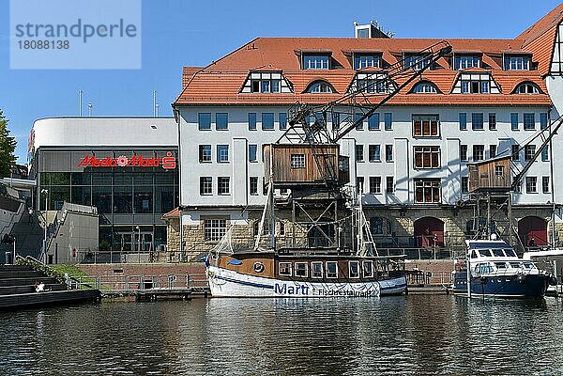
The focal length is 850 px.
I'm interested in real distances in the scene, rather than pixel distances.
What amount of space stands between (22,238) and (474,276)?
3888 cm

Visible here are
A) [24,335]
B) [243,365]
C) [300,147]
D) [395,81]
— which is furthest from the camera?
[395,81]

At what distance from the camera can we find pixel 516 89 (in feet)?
244

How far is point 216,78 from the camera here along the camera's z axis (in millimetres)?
73500

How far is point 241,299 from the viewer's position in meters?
55.5

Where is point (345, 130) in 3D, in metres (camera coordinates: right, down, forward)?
(5.23, -4.69, 69.12)

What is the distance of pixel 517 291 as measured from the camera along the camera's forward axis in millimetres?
53438

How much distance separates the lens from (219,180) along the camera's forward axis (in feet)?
235

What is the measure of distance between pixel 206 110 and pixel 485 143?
24.2 metres

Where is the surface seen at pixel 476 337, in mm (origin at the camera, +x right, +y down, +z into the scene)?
(7444, 5722, 32500)

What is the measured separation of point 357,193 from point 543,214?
633 inches

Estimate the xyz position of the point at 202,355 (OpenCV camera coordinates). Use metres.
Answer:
(-2.63, 5.55, 28.17)

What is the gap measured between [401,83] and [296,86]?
9606 millimetres

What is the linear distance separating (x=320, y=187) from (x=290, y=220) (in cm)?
707

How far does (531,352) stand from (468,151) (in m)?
46.5

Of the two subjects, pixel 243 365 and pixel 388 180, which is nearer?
pixel 243 365

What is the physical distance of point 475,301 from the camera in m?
52.2

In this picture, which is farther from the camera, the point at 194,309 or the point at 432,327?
the point at 194,309

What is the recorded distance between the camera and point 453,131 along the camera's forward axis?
241ft

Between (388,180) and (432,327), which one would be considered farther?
(388,180)

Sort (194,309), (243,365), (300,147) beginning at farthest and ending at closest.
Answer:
(300,147) > (194,309) > (243,365)

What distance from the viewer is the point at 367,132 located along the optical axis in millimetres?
73438

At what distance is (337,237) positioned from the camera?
64.0 m
